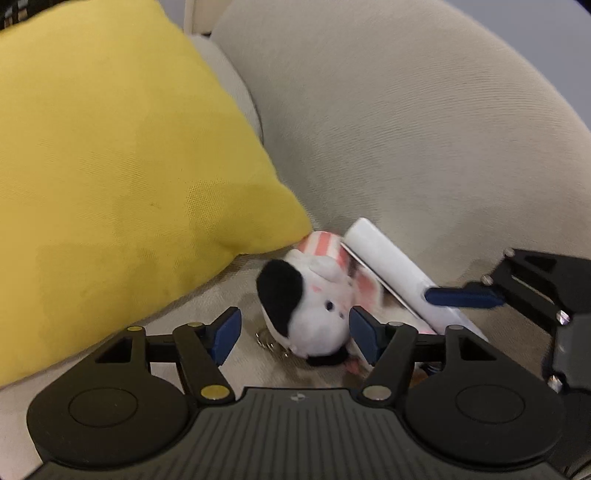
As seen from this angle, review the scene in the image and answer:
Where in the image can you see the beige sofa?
(425, 122)

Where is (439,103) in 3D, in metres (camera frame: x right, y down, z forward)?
(0.099, -0.099, 0.159)

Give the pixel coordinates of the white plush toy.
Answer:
(314, 314)

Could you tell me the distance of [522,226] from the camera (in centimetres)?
14.5

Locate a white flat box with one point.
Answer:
[392, 273]

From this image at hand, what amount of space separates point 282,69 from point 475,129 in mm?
189

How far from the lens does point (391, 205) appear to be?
8.44 inches

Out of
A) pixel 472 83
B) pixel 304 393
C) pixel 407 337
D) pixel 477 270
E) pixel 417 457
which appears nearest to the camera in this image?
pixel 417 457

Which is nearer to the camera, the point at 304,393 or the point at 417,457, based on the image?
the point at 417,457

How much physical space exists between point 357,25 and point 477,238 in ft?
0.635

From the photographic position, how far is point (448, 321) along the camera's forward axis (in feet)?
0.612

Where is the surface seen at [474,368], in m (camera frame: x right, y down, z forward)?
(0.050, 0.035, 0.061)

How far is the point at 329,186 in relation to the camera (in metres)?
0.252

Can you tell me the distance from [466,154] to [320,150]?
0.428ft

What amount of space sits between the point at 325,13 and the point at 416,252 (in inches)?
8.89

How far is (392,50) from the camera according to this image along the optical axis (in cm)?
16.4

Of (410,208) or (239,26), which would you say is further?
(239,26)

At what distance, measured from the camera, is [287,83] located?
241 millimetres

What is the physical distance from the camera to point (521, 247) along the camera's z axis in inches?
5.86

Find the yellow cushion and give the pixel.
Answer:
(122, 148)

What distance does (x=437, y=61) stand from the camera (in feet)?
0.483
